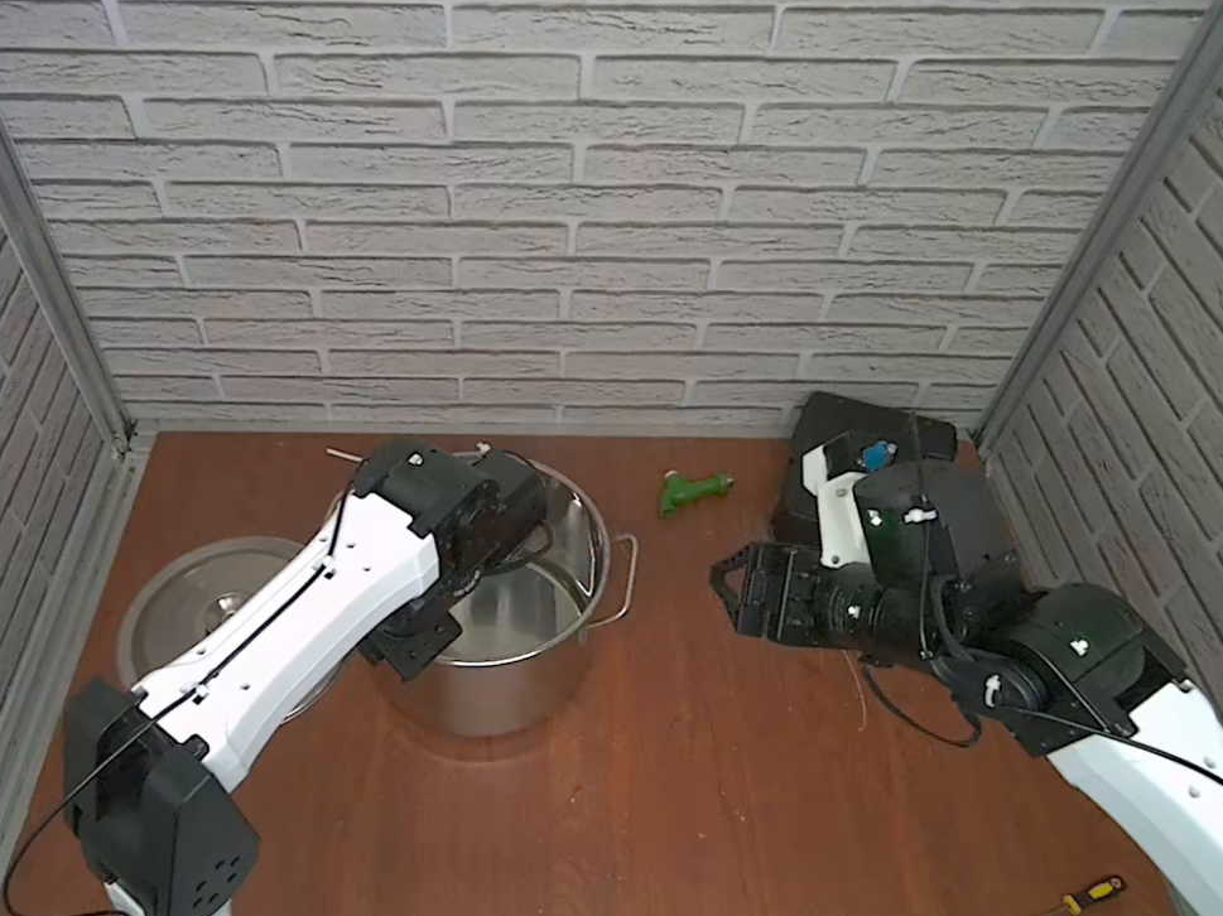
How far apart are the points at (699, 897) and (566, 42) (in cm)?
82.0
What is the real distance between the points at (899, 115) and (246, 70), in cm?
66.0
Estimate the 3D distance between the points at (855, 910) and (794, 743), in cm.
17.0
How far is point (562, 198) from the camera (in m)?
1.01
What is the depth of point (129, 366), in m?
1.19
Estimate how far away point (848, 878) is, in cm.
86.8
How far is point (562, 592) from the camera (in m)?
1.07
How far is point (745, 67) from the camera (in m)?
0.90
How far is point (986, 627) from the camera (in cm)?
49.9
